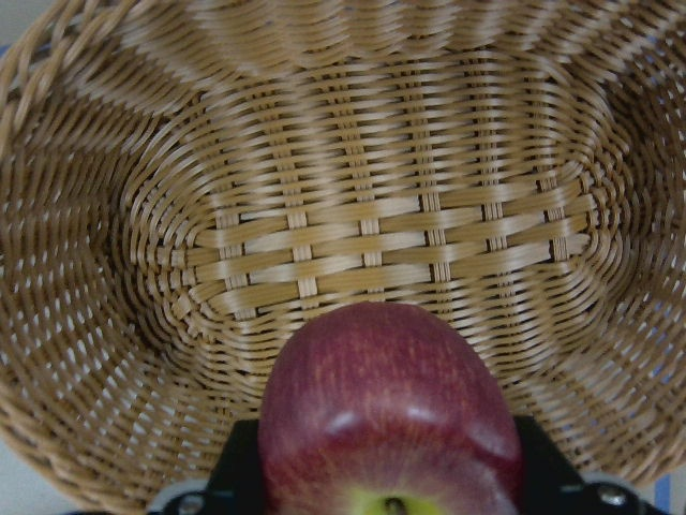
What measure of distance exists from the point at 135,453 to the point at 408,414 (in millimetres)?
157

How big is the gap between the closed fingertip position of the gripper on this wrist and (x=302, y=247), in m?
0.105

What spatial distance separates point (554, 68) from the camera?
0.239 meters

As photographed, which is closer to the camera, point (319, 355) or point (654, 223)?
point (319, 355)

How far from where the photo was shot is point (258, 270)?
0.241 meters

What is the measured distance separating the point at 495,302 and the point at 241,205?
0.137 metres

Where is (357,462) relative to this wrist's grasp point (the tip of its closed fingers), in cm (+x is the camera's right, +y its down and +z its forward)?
(-0.9, -1.1, -4.7)

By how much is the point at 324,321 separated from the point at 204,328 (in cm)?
12.0

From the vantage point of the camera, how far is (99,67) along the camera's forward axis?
0.177 metres

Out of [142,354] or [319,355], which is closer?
[319,355]

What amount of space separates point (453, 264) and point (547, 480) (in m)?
0.139

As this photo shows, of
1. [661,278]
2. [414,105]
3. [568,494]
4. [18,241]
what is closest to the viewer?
[568,494]

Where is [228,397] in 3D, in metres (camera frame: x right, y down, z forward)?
(-0.059, 0.071, 0.252)

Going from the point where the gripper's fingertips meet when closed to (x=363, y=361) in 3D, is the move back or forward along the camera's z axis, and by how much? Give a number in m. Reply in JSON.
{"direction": "back", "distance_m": 0.037}

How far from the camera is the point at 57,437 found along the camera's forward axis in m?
0.197

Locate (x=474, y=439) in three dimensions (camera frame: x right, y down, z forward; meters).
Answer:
(0.030, 0.042, 0.116)

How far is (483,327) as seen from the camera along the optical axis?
25.9cm

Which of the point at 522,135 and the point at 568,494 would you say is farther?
the point at 522,135

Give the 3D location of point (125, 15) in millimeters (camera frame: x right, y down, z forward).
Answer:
(-72, -80, 163)

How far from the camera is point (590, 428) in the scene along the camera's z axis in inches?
9.48

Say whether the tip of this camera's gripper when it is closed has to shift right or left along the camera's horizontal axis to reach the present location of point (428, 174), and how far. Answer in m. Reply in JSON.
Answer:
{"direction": "right", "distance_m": 0.028}

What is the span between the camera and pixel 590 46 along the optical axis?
0.226m

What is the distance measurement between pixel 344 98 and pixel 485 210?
88 millimetres

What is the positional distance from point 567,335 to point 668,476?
0.404ft

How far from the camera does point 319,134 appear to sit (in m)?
0.232

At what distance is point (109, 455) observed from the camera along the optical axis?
0.683 feet

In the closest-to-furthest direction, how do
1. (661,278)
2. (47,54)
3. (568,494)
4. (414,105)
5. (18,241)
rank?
1. (568,494)
2. (47,54)
3. (18,241)
4. (414,105)
5. (661,278)
